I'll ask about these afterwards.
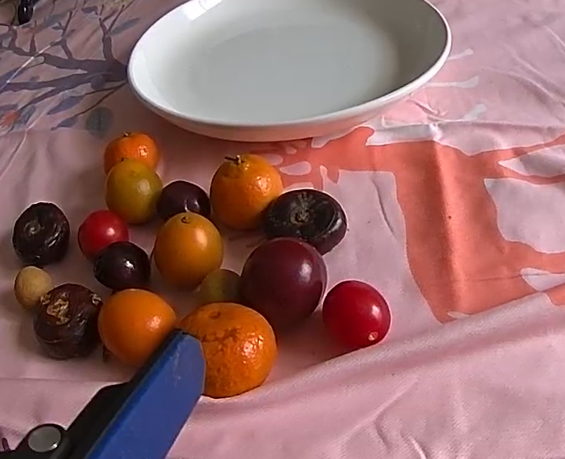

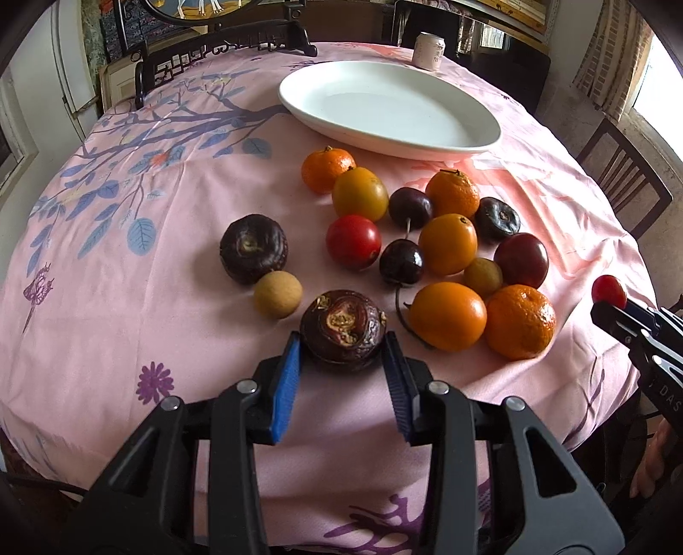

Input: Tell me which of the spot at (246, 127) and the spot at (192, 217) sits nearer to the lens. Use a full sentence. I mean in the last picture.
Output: Of the spot at (246, 127) and the spot at (192, 217), the one in front from the camera's view is the spot at (192, 217).
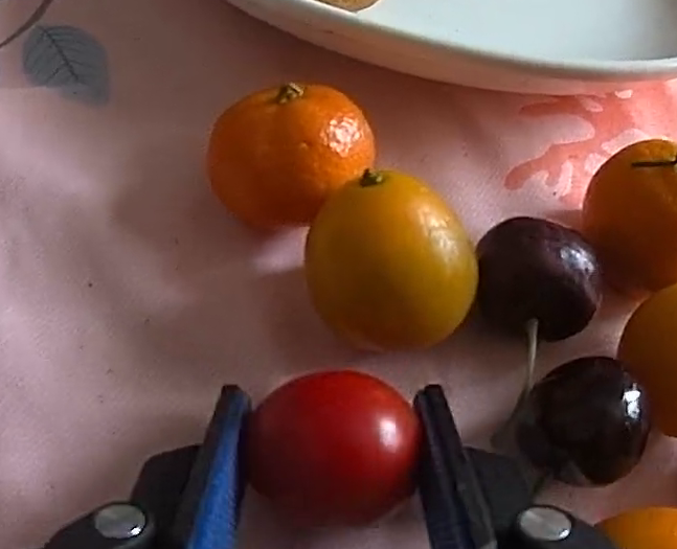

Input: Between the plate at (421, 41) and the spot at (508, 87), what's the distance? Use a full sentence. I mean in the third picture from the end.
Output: The direct distance between the plate at (421, 41) and the spot at (508, 87) works out to 80 millimetres.
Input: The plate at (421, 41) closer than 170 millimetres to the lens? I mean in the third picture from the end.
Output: No.
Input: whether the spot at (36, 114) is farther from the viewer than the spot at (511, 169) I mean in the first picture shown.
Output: Yes.
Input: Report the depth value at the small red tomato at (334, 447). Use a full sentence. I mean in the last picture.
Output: The distance from the camera to the small red tomato at (334, 447) is 101 millimetres.
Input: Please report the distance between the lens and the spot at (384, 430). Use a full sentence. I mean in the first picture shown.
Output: Seen from the camera, the spot at (384, 430) lies at a depth of 187 millimetres.
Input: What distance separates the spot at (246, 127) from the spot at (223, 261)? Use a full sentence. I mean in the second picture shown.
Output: The spot at (223, 261) lies at a distance from the spot at (246, 127) of about 178 millimetres.
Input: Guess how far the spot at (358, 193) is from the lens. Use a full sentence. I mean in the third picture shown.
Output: Relative to the camera, the spot at (358, 193) sits at a depth of 123 millimetres.
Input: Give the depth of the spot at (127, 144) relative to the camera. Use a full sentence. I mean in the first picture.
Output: The spot at (127, 144) has a depth from the camera of 305 millimetres.
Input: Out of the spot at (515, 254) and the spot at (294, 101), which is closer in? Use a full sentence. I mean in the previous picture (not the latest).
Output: Between the spot at (515, 254) and the spot at (294, 101), the one more in the foreground is the spot at (515, 254).
